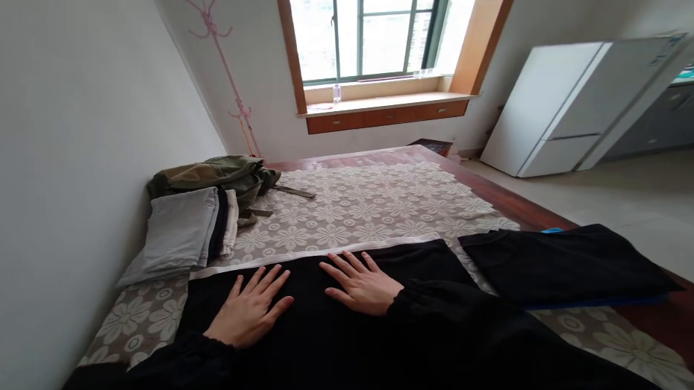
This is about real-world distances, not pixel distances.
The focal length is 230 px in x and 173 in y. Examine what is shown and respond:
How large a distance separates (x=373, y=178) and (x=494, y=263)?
0.473 metres

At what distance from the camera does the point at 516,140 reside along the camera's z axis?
2.258 meters

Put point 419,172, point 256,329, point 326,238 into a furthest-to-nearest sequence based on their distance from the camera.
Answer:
point 419,172 > point 326,238 > point 256,329

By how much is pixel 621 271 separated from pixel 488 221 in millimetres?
226

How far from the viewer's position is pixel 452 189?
763 millimetres

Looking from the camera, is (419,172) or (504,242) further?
(419,172)

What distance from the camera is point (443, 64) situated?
2.394m

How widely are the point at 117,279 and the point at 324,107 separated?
2.036 m

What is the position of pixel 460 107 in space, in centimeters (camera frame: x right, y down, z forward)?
(100.7, -106.5, 226.6)

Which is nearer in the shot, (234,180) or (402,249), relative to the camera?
(402,249)

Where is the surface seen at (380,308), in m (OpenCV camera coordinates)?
(0.050, 0.235, 0.371)

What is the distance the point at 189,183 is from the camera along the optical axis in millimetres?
620

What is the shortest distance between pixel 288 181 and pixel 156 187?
1.305ft

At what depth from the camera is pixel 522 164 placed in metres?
2.285

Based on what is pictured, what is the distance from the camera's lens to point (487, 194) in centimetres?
74.0

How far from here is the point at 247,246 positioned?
54.0 cm

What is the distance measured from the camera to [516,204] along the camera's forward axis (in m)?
0.704

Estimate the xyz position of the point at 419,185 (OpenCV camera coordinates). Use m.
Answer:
(0.227, -0.040, 0.779)

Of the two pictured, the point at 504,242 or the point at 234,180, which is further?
the point at 234,180

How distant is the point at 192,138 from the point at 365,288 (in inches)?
57.91

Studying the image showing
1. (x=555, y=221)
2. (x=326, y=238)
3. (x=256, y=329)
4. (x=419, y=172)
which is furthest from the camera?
(x=419, y=172)

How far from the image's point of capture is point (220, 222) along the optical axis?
21.45 inches

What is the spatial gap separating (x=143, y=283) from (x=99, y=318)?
0.091m
